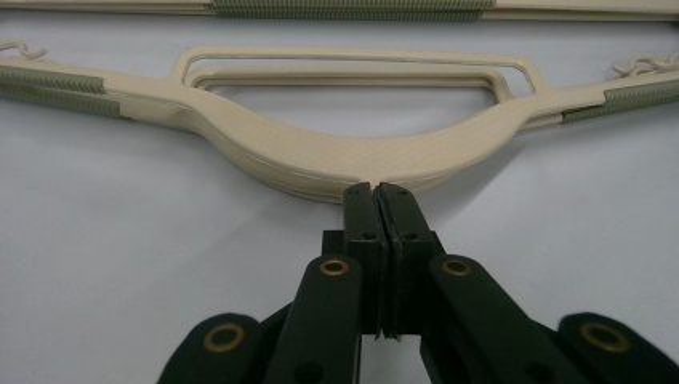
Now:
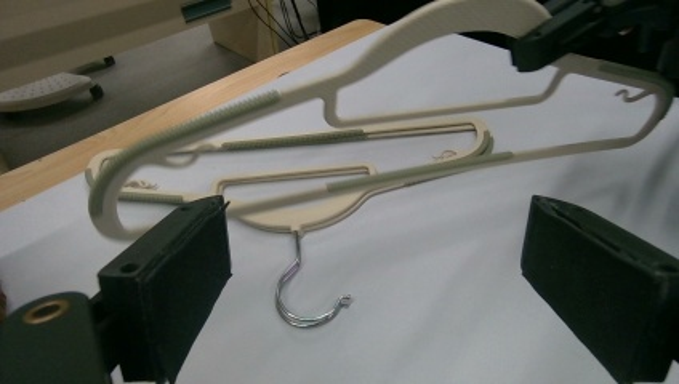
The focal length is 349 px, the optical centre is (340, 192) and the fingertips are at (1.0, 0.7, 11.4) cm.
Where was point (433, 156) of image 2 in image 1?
[614, 67]
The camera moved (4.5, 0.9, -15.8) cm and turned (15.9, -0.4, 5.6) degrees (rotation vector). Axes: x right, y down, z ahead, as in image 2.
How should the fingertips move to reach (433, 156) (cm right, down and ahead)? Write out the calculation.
Match in image 1: (614, 67)
Lens distortion: small
Without the rotation = (614, 67) rotated by (-15.9, 0.4, -5.6) degrees = (592, 144)
Parallax in x = 592 − 433 = 159 px
Pixels from centre = 592 − 340 = 252 px
Depth = (focal length × move right − pixels from centre × move ahead) / parallax = (349 × 4.5 − 252 × (-15.8)) / 159 = (1570.5 − (-3981.6)) / 159 = 5552.1 / 159 = 34.9 cm
Right of the camera = (x − centre x) × depth / focal length = (433 − 340) × 34.9 / 349 = 9.3 cm
Down from the camera = (y − centre y) × depth / focal length = (156 − 192) × 34.9 / 349 = -3.6 cm
From the fingertips = (right, down, depth) − fingertips = (9.3, -3.6, 34.9) − (1.0, 0.7, 11.4) = (8.3, -4.3, 23.5) cm
Between the fingers? no
